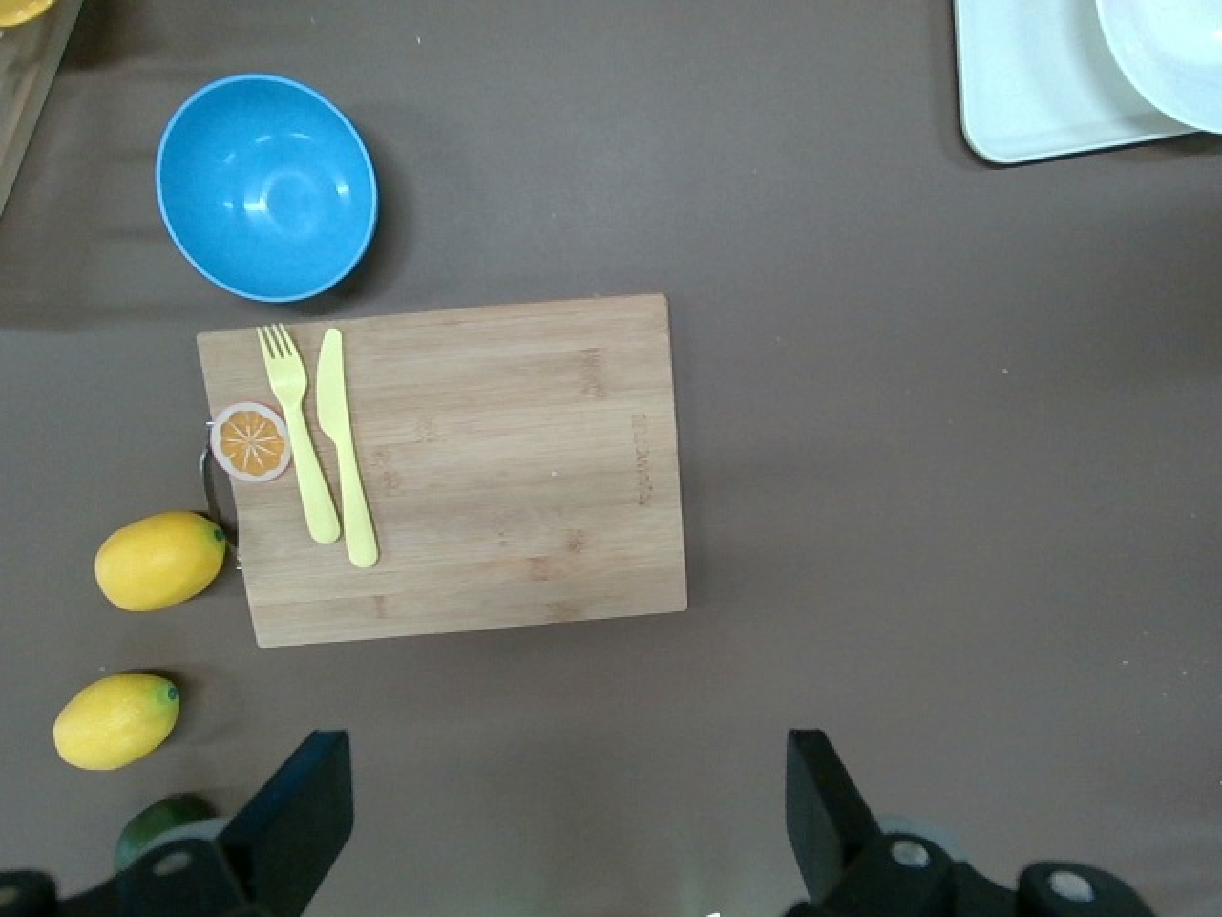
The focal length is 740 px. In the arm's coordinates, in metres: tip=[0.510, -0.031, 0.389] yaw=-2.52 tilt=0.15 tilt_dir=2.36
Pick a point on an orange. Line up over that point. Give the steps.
Orange: pixel (249, 438)
Going straight down, the gripper lands at: (589, 430)
Error right in the picture ~ -0.240 m
Error up in the picture ~ 0.001 m
Picture right, in the arm's axes = (cos(yaw), sin(yaw)) = (cos(-2.52), sin(-2.52)) = (-0.813, -0.582)
Picture up, in the arm's axes = (-sin(yaw), cos(yaw)) = (0.582, -0.813)
Move = error right * picture right + error up * picture up = -0.240 * (-0.813, -0.582) + 0.001 * (0.582, -0.813) = (0.196, 0.139) m
Goal = tip + move = (0.510, -0.031) + (0.196, 0.139) = (0.706, 0.108) m
Length of the move = sqrt(0.196**2 + 0.139**2) = 0.240 m
Already lined up (within 0.02 m)? 0.240 >= 0.02, so no
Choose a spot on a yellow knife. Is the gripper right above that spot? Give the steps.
Yellow knife: pixel (333, 390)
Going straight down, the gripper lands at: (589, 430)
Error right in the picture ~ -0.178 m
Error up in the picture ~ 0.033 m
Picture right, in the arm's axes = (cos(yaw), sin(yaw)) = (cos(-2.52), sin(-2.52)) = (-0.813, -0.582)
Picture up, in the arm's axes = (-sin(yaw), cos(yaw)) = (0.582, -0.813)
Move = error right * picture right + error up * picture up = -0.178 * (-0.813, -0.582) + 0.033 * (0.582, -0.813) = (0.164, 0.077) m
Goal = tip + move = (0.510, -0.031) + (0.164, 0.077) = (0.674, 0.046) m
Length of the move = sqrt(0.164**2 + 0.077**2) = 0.181 m
Lined up (within 0.02 m)? 0.181 >= 0.02, so no
